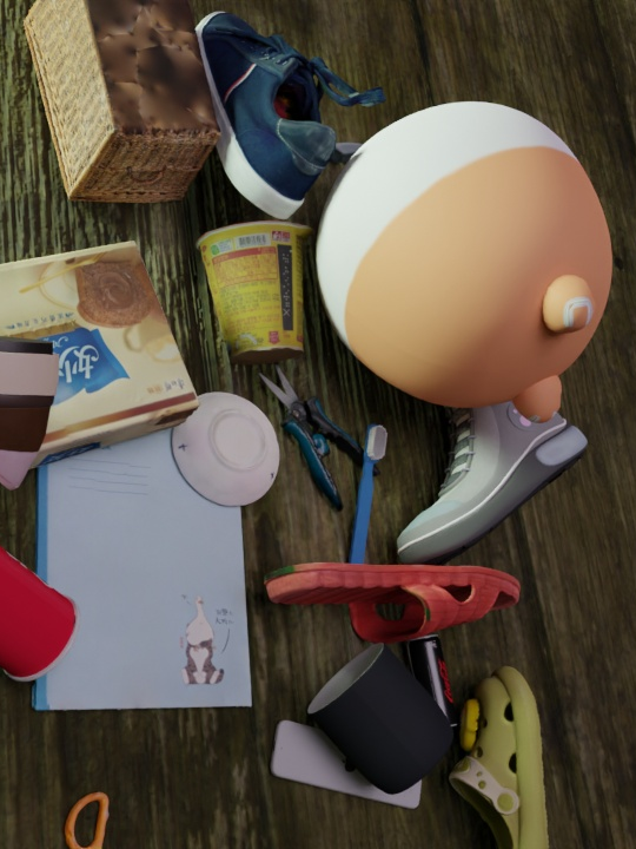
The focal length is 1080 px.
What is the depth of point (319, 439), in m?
0.989
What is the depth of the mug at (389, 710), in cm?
90.4
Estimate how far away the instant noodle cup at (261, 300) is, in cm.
97.4
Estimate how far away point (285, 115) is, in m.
0.938
